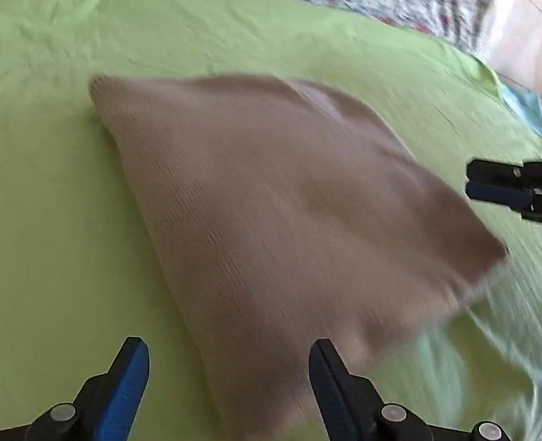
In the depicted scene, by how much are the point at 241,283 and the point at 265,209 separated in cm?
5.0

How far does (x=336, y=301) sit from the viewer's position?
0.566ft

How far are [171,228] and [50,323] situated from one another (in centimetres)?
9.1

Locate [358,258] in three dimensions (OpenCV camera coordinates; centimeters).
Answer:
(5.1, 2.1, 19.7)

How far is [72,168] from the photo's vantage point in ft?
0.81

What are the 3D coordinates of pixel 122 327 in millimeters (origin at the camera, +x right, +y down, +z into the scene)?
(-81, 58, 172)

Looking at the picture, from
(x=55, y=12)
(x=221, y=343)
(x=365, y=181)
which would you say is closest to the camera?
(x=221, y=343)

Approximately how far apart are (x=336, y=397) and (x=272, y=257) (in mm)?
102

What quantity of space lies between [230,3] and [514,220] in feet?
1.69

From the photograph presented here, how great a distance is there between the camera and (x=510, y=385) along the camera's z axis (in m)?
0.18

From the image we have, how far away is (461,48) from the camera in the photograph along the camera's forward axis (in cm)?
73.8

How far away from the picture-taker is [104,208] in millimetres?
227

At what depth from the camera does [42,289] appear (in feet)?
0.56

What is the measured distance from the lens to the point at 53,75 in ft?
1.10

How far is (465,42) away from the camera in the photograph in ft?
2.40

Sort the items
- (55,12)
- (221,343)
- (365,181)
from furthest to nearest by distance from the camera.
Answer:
1. (55,12)
2. (365,181)
3. (221,343)

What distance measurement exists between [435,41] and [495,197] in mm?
675

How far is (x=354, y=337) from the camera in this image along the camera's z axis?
0.17 meters

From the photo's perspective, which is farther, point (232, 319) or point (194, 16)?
point (194, 16)

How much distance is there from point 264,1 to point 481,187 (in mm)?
496

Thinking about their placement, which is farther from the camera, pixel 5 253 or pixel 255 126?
pixel 255 126

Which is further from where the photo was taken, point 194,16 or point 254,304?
point 194,16

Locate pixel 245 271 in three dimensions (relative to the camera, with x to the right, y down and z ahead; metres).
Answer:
(-0.013, 0.026, 0.172)
